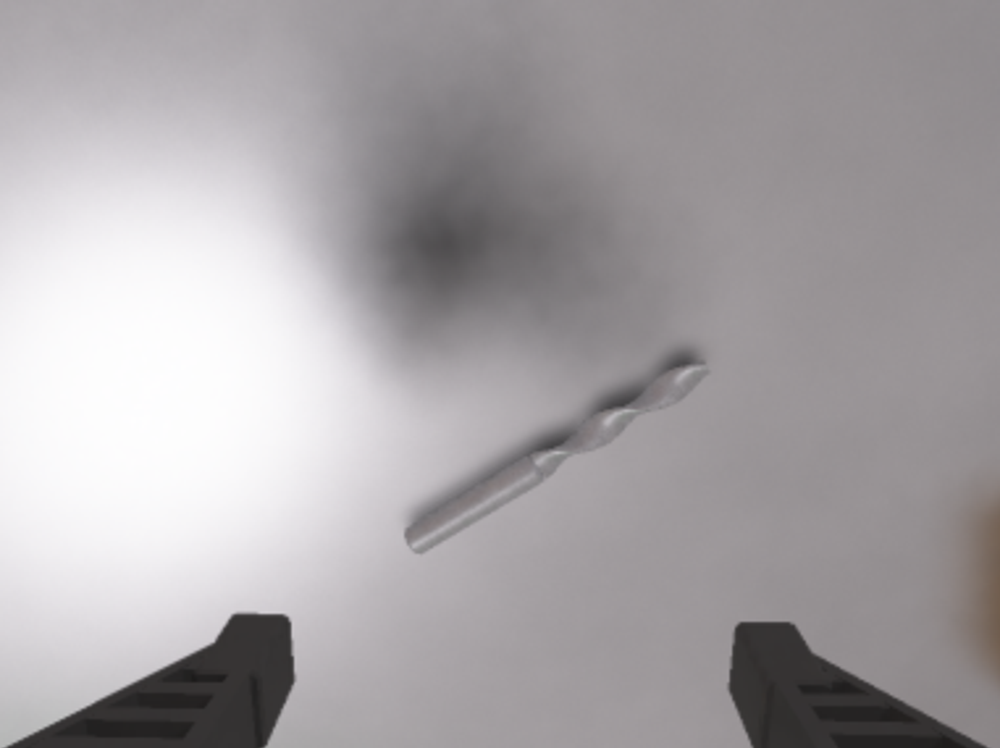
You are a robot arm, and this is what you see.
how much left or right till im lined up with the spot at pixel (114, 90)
7 centimeters to the left

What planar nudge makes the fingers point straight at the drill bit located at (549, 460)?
1 centimeter to the right; 1 centimeter up

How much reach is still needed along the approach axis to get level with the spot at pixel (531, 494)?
around 7 centimeters

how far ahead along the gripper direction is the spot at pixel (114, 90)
around 5 centimeters

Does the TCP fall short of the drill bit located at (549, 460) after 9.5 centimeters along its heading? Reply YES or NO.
NO

